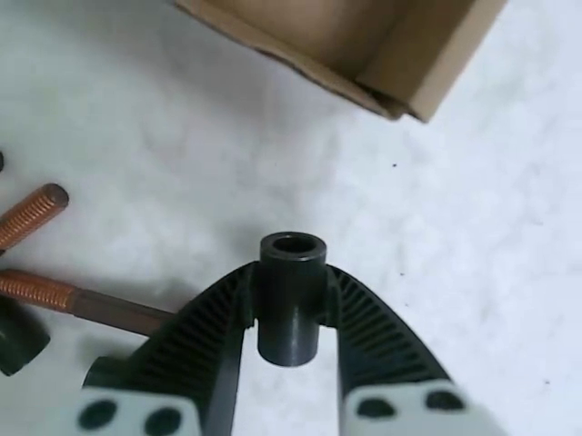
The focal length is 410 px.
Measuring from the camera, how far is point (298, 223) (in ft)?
0.451

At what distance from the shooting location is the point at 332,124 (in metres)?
0.126

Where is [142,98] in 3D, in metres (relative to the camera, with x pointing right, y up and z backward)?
(-0.048, 0.036, -0.125)

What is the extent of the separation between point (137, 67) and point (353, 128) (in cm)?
6.7

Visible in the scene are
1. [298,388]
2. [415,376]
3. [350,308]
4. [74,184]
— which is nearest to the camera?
[415,376]

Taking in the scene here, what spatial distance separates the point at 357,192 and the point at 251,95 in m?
0.045

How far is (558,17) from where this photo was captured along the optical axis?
0.378ft

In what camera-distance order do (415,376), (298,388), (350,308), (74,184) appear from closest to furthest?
(415,376)
(350,308)
(74,184)
(298,388)

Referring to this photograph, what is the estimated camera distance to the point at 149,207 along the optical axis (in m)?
0.136

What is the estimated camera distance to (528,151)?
0.127 m

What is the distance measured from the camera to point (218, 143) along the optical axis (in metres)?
0.129

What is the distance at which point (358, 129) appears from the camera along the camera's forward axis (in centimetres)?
12.6

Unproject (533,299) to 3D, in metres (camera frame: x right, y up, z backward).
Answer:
(0.082, -0.028, -0.144)

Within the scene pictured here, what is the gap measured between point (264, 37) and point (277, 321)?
78 millimetres

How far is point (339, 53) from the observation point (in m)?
0.119

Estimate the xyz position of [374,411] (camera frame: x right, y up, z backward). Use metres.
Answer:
(0.013, -0.034, -0.073)

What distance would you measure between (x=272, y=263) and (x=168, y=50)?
0.069 meters

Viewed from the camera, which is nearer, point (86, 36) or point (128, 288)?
point (86, 36)

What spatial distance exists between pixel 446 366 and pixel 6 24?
184mm

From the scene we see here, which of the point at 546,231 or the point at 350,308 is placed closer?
the point at 350,308

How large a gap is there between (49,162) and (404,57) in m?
0.112

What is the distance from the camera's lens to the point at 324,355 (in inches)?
6.09

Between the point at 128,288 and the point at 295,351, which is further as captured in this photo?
the point at 128,288
